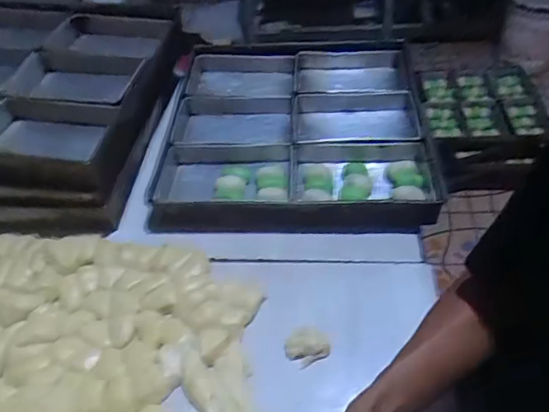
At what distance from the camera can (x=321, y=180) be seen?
30.60 inches

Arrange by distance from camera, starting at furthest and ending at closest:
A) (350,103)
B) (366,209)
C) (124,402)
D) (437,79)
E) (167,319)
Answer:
1. (437,79)
2. (350,103)
3. (366,209)
4. (167,319)
5. (124,402)

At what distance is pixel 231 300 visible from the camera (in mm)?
621

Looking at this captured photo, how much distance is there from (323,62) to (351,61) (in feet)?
0.205

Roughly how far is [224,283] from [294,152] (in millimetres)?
265

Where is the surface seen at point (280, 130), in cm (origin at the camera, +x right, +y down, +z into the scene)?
(1.2, -14.4, 88.8)

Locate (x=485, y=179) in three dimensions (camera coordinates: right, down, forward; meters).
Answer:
(0.818, -0.104, 1.808)

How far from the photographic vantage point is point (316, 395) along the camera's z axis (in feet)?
1.837

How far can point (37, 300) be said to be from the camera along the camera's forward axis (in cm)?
64.1

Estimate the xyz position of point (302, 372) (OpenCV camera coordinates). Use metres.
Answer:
(0.035, 0.205, 0.575)

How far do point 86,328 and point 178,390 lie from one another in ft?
0.516

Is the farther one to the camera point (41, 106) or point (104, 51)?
point (104, 51)

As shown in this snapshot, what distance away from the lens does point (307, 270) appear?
0.667 metres

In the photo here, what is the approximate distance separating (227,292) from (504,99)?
179.3 centimetres

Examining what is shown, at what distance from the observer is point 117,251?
0.685 m

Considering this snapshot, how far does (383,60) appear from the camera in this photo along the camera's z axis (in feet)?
3.274

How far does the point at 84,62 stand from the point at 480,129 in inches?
58.37

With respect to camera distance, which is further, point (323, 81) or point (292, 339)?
point (323, 81)

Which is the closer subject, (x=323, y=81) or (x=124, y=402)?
(x=124, y=402)

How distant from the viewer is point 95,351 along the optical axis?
1.936 feet

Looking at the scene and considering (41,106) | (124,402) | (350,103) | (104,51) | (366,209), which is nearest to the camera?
(124,402)

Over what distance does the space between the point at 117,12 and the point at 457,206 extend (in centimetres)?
148.7

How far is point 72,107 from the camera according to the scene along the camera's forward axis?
0.735m
